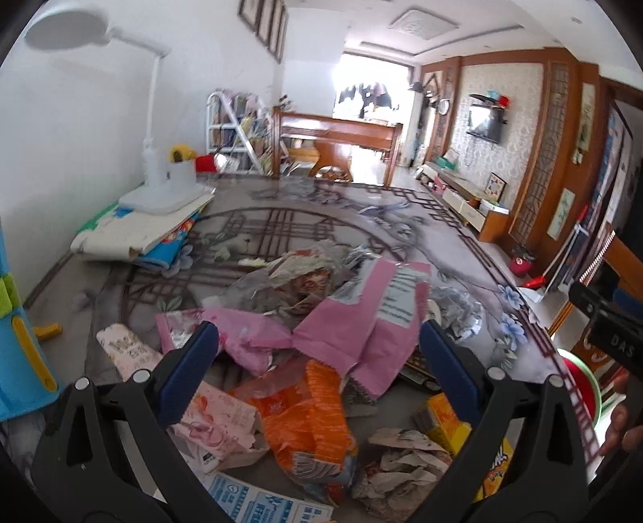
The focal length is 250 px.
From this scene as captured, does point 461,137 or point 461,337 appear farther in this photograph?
point 461,137

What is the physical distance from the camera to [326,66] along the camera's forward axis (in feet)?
9.374

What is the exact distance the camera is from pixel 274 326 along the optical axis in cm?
19.1

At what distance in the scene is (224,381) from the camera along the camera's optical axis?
0.643 feet

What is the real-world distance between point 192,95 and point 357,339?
3.427 feet

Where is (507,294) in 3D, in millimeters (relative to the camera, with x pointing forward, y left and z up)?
(348, -338, -75)

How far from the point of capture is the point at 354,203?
0.586 metres

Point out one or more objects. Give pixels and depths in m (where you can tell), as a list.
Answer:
- yellow carton (442, 423): 0.144 m
- pink wrapper (362, 322): 0.155 m
- patterned table (322, 225): 0.470 m
- orange snack bag (314, 419): 0.123 m
- white desk lamp (160, 161): 0.427 m
- red-green container (579, 378)

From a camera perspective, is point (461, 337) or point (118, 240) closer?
point (461, 337)

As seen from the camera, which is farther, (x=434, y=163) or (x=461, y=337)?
(x=434, y=163)

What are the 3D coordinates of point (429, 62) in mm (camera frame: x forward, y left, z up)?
(3503, -2185, 3813)

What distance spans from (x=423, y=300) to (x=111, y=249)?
389 millimetres

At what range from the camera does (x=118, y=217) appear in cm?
37.2

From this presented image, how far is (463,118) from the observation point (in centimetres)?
294.7

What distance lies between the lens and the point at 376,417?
18.2 cm

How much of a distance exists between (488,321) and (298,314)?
28.4 cm

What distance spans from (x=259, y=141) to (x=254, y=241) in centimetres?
114.5

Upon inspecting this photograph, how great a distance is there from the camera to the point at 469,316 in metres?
0.229
